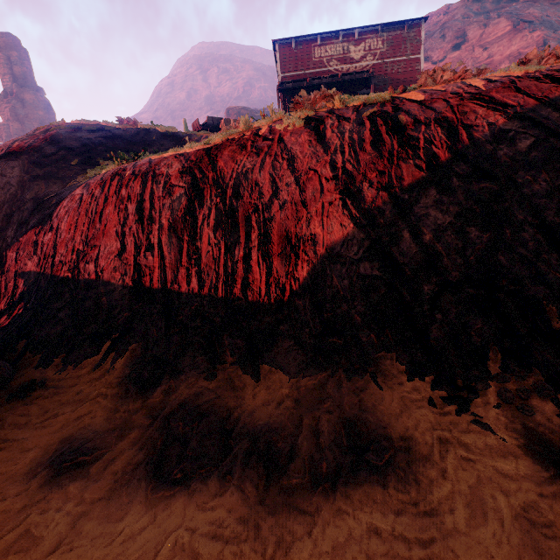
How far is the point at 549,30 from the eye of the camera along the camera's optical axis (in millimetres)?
34750

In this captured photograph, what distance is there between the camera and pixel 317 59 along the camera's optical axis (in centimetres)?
1983

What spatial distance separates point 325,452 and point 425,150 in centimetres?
543

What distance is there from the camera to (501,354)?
370cm

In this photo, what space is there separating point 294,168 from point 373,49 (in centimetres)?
2033

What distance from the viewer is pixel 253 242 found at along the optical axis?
18.8 ft

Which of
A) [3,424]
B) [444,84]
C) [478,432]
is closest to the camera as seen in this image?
[478,432]

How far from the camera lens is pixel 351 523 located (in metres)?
2.42

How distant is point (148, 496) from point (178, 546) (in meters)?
0.65

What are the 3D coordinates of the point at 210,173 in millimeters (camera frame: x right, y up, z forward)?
(-1576, 2409, 6344)

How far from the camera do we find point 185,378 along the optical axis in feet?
15.1

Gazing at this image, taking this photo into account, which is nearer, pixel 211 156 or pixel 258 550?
pixel 258 550

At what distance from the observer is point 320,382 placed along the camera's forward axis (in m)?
4.09

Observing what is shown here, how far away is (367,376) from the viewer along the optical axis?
13.1 feet

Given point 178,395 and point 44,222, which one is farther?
point 44,222

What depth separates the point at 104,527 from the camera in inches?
103

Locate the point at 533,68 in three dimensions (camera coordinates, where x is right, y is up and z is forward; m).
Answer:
(5.73, 4.78, 6.33)

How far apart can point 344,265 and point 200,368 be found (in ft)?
10.2

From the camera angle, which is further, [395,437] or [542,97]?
[542,97]

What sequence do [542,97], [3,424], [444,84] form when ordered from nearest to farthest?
[3,424] → [542,97] → [444,84]

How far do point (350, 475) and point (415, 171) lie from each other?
5.01m

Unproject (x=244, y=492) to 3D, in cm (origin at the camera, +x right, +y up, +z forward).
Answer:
(-35, -212, 280)

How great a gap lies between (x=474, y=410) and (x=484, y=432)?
0.86ft
